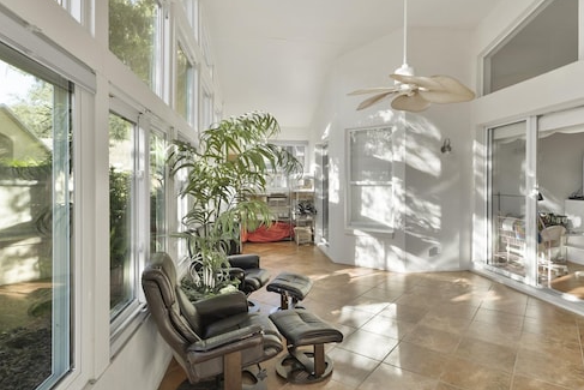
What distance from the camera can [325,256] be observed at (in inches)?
262

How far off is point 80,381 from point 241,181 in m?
2.02

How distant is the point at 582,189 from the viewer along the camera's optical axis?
467 centimetres

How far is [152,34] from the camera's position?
2615mm

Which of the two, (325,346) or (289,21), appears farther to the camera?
(289,21)

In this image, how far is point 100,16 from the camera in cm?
151

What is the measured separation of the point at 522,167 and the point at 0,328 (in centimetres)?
515

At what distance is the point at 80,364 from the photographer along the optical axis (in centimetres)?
145

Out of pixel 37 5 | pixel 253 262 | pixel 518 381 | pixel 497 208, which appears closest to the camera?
pixel 37 5

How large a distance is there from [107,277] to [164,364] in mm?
1350

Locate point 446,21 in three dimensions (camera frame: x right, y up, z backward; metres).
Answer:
(2.35, 2.63, -4.97)

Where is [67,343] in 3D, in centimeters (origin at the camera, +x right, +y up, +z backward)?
(-92, -61, -145)

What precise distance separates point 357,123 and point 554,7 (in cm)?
293

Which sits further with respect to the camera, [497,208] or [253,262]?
[497,208]

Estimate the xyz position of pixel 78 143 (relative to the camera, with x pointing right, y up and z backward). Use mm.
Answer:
(-875, 214, -1434)

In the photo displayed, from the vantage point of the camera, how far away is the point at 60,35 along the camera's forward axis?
1204 millimetres

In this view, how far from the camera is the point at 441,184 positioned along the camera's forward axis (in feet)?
17.2

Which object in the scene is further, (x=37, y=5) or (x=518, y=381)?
(x=518, y=381)

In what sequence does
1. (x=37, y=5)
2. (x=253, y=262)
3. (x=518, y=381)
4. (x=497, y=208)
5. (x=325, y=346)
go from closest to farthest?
(x=37, y=5)
(x=518, y=381)
(x=325, y=346)
(x=253, y=262)
(x=497, y=208)

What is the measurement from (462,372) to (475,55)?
468 centimetres

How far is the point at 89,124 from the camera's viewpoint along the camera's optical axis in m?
1.48

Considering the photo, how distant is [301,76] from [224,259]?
5.11m

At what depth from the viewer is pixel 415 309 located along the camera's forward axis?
381 centimetres
